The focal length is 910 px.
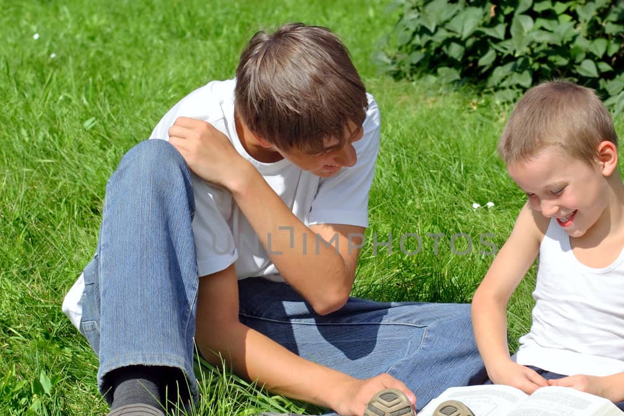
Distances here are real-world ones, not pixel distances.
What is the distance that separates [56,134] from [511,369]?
7.55 ft

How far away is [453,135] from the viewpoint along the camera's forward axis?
3.98m

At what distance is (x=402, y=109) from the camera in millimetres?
4517

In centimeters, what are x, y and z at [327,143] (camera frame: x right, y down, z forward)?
(3, -14, 205)

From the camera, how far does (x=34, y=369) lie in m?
2.37

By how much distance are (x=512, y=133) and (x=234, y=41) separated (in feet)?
12.2

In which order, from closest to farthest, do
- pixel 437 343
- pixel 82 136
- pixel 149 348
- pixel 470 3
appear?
pixel 149 348, pixel 437 343, pixel 82 136, pixel 470 3

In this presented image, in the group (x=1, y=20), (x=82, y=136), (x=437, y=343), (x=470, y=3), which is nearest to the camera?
(x=437, y=343)

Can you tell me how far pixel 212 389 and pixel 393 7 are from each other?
3.22 meters

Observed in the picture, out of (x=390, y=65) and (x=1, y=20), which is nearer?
(x=390, y=65)

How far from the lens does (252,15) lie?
6.66m

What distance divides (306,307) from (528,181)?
66 centimetres

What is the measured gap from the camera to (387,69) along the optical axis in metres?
5.10

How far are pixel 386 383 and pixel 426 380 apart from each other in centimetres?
25

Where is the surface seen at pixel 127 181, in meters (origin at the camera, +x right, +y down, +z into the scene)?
(-0.40, -0.06, 2.03)

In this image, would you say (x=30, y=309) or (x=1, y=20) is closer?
(x=30, y=309)

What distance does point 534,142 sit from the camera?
81.4 inches

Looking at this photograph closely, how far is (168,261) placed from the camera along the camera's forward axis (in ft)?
6.52

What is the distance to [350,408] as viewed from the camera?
81.2 inches

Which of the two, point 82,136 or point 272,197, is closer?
point 272,197

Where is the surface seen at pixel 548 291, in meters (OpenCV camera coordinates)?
(0.59, 0.21, 2.26)

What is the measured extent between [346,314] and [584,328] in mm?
609

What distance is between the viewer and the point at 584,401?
6.23 ft
